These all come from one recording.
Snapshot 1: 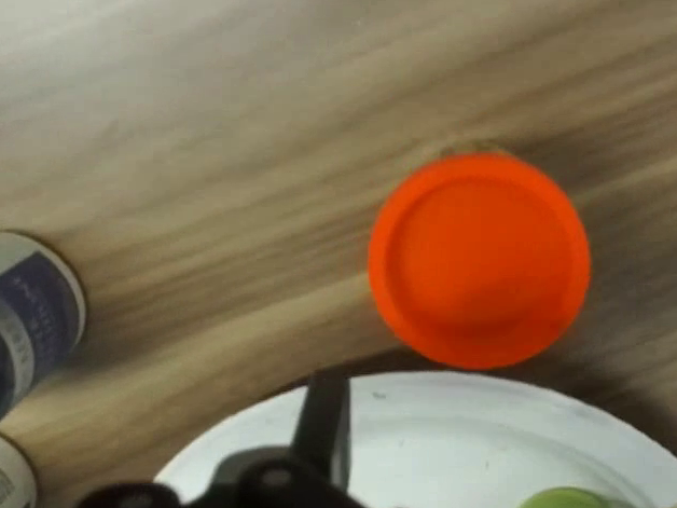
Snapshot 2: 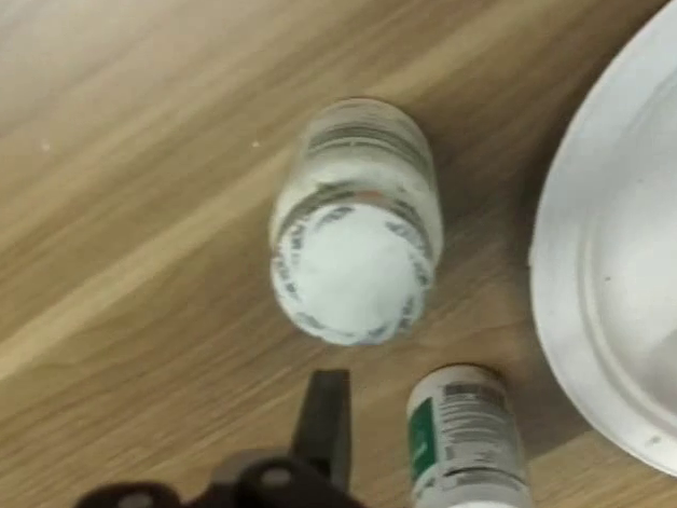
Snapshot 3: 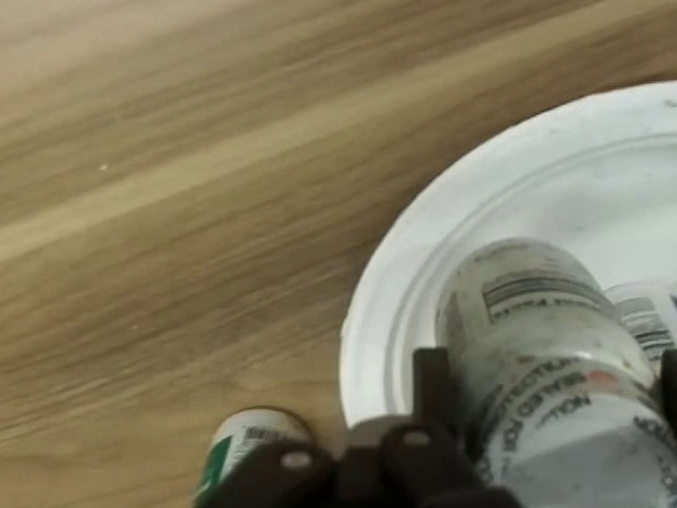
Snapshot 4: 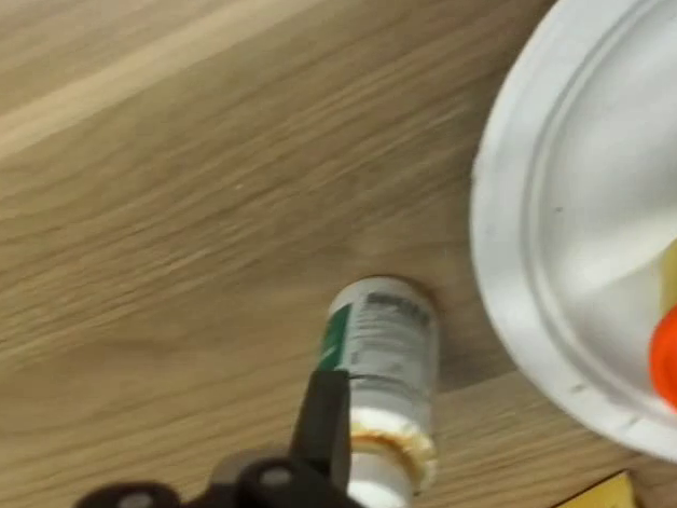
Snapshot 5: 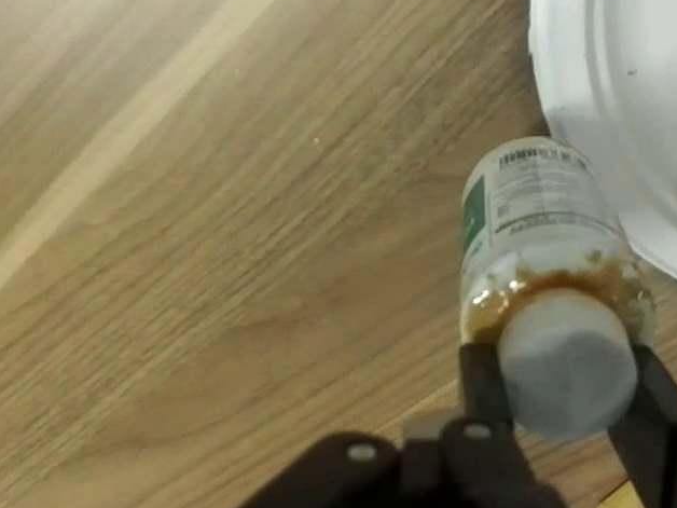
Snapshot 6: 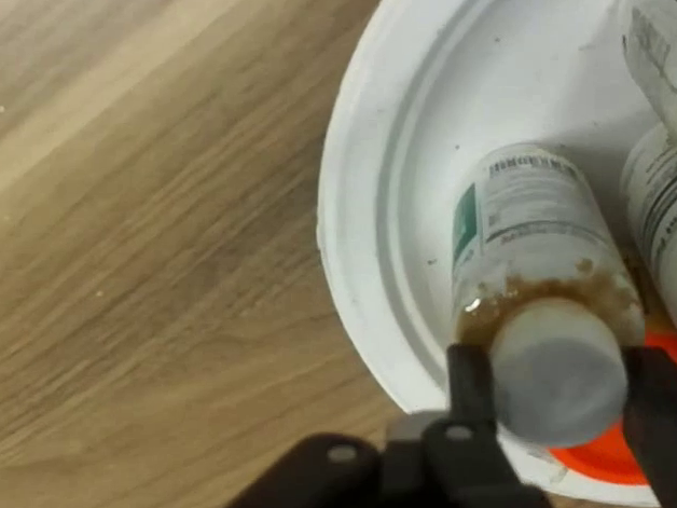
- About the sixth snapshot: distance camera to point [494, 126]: 22.2 cm
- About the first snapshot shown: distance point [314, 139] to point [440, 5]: 5.1 cm
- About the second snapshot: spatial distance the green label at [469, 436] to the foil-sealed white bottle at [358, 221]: 10.8 cm
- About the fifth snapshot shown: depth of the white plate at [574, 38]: 23.1 cm
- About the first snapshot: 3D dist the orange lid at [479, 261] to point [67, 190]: 13.2 cm
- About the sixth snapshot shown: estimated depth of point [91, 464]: 30.3 cm
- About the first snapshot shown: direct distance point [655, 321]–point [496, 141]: 7.5 cm
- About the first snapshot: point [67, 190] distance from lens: 24.6 cm
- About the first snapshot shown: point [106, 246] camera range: 25.1 cm
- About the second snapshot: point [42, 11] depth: 25.4 cm
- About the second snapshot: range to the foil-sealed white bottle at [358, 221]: 18.6 cm
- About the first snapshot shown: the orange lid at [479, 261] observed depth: 18.2 cm
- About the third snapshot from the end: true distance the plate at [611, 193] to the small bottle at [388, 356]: 9.3 cm
